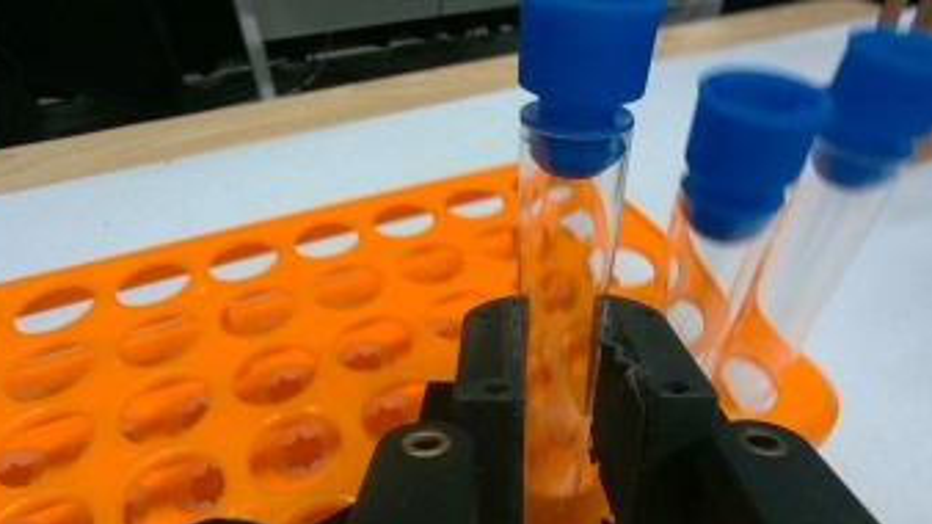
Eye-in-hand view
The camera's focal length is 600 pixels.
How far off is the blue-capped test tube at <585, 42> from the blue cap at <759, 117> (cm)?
2.8 centimetres
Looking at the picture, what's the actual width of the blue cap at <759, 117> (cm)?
1.4 centimetres
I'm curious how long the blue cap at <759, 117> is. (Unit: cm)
2.2 centimetres
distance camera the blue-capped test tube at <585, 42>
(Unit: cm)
5.5 centimetres
